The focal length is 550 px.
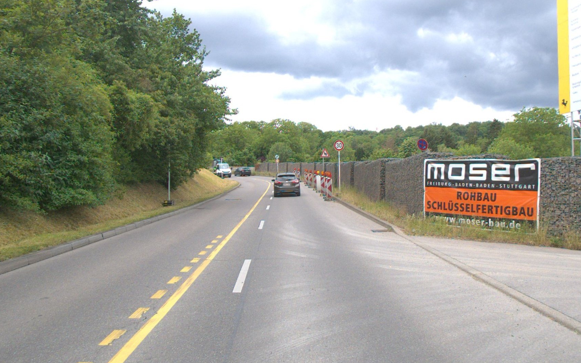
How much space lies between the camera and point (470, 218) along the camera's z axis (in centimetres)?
1442

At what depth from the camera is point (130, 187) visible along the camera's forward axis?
1013 inches

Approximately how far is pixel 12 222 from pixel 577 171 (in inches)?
515

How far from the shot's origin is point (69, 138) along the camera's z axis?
53.0 ft

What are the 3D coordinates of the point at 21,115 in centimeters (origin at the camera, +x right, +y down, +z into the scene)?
(-664, -156, 1364)

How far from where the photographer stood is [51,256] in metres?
10.5

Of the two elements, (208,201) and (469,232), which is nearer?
(469,232)

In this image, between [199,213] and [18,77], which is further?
[199,213]

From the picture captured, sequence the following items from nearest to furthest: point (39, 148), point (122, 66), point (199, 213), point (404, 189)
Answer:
point (39, 148) < point (404, 189) < point (199, 213) < point (122, 66)

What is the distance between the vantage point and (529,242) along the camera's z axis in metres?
12.5

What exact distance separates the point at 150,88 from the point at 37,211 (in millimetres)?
13274

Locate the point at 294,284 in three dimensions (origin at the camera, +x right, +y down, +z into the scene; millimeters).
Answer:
(54, 1432, 8028)

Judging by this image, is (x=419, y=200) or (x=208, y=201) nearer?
(x=419, y=200)

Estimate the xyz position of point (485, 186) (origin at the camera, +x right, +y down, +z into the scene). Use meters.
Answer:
(5.01, 0.13, 14.18)

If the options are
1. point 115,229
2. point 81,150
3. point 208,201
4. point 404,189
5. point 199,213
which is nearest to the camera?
point 115,229

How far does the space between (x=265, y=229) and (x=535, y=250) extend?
7.51 m

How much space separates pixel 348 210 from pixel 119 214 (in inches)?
360

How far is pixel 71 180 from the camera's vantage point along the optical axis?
15.6 metres

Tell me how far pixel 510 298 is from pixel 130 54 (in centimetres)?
2670

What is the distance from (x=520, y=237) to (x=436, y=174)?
3.25 meters

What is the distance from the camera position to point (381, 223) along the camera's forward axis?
17.0 metres

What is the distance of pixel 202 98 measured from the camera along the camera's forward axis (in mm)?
28251

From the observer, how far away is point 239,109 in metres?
32.8
